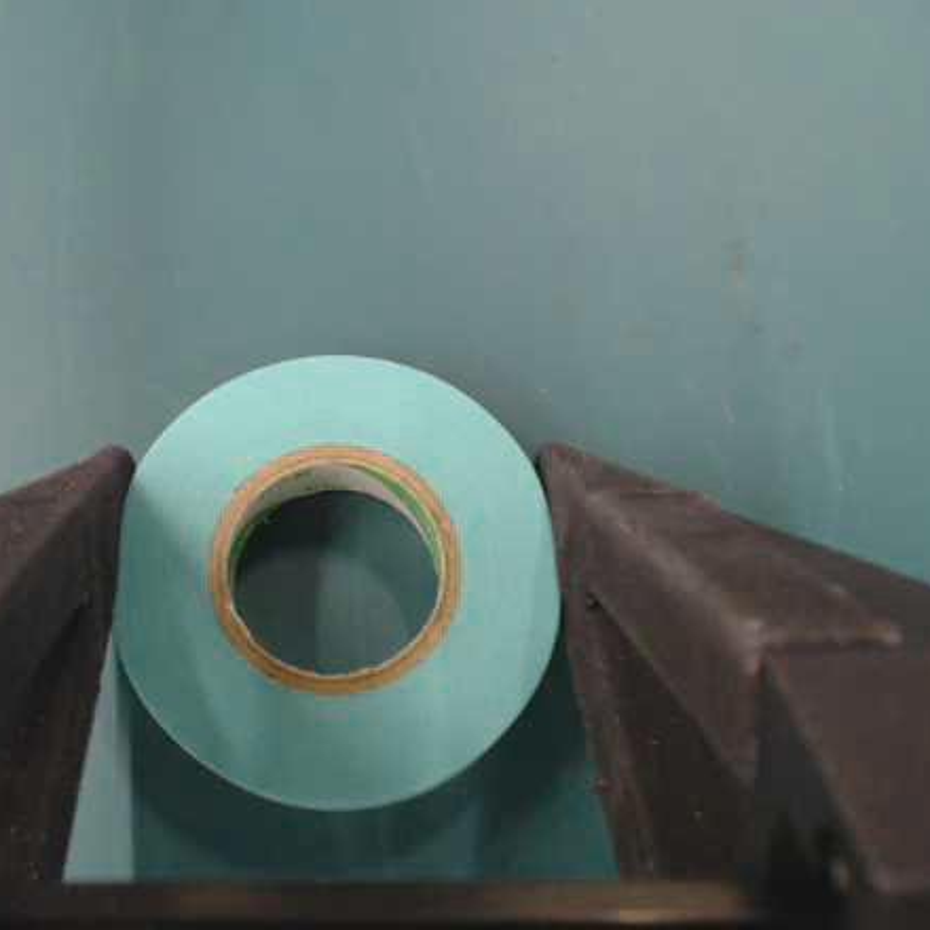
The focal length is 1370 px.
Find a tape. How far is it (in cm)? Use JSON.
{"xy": [379, 734], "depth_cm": 15.1}
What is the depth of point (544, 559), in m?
0.155
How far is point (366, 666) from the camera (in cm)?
16.8
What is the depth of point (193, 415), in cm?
16.4
